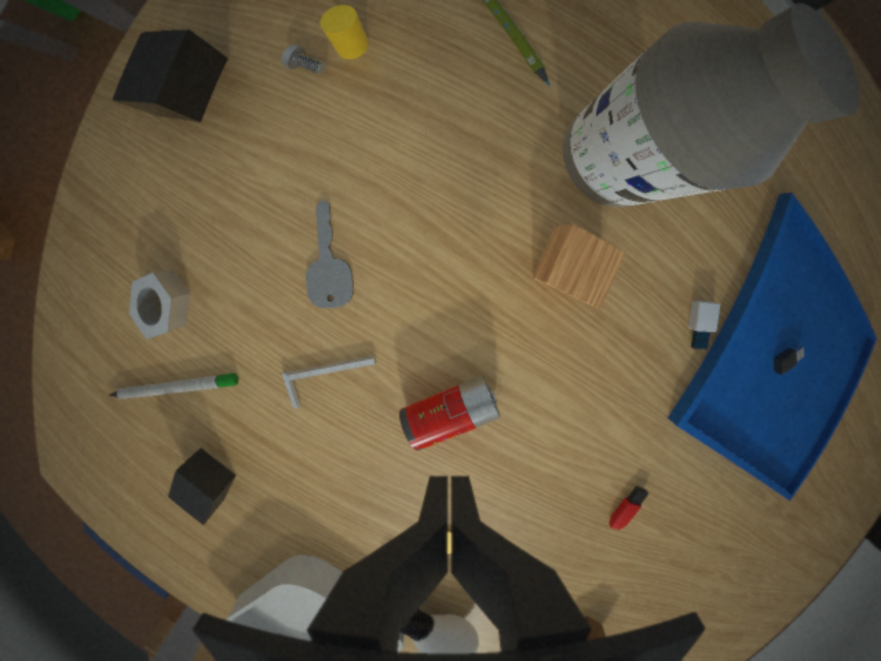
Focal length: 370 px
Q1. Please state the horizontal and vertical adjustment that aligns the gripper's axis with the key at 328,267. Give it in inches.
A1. left by 2.6 inches and up by 2.7 inches

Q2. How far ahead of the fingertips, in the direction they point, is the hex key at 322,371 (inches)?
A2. 3.9 inches

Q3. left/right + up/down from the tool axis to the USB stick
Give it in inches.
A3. right by 6.1 inches and up by 1.6 inches

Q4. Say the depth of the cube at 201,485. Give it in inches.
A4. 8.0 inches

